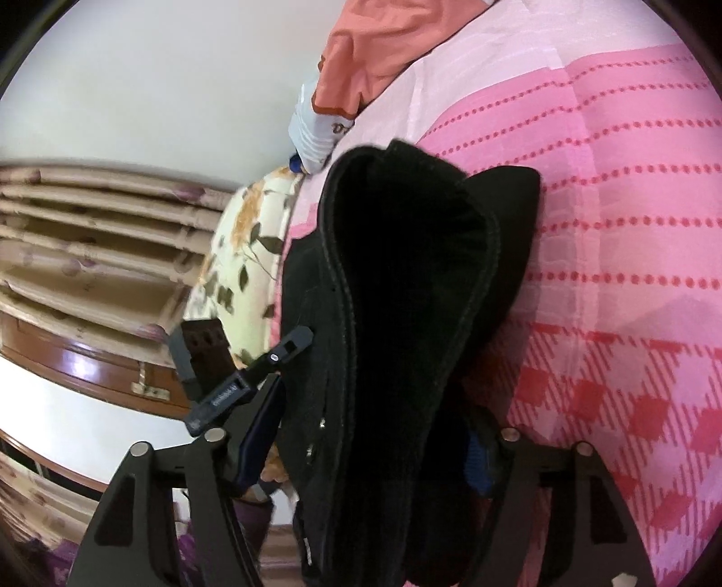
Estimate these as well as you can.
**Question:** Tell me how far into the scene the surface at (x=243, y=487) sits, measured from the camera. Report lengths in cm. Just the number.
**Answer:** 6.0

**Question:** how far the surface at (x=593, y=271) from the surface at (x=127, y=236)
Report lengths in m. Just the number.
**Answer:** 1.174

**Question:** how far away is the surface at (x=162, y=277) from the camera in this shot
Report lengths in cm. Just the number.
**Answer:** 85.4

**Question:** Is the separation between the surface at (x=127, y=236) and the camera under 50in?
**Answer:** Yes.

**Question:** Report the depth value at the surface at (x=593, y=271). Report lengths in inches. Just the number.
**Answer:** 2.8

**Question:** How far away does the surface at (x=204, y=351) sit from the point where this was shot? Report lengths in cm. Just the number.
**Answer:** 26.6

